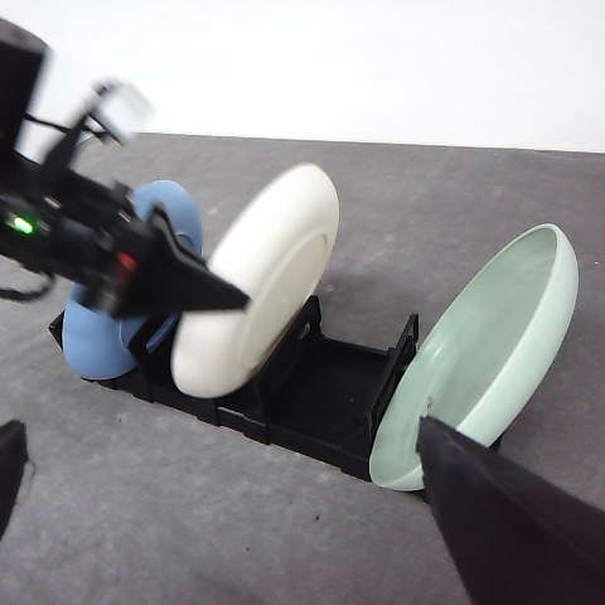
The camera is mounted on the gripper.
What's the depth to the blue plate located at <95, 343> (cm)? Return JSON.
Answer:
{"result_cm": 47.5}
